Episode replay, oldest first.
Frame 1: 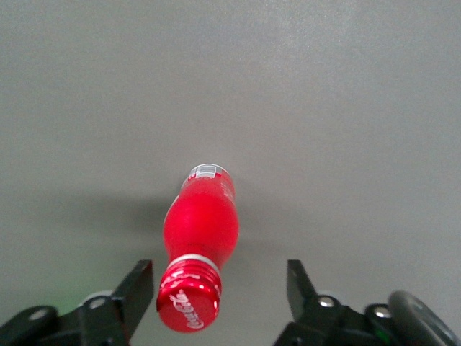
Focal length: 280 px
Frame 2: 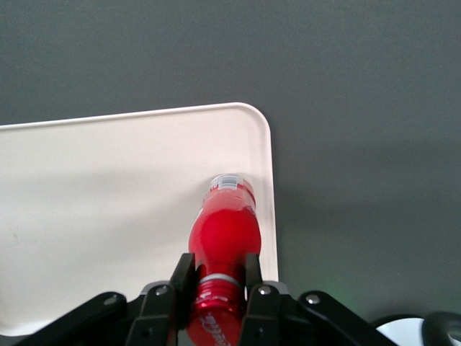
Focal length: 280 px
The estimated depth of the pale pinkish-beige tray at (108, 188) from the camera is 0.31 m.
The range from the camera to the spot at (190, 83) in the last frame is 0.28 m.
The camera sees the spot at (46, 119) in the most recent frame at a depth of 0.28 m.
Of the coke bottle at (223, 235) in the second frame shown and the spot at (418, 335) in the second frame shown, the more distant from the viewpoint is the spot at (418, 335) in the second frame shown.
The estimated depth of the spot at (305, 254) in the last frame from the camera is 0.35 m.
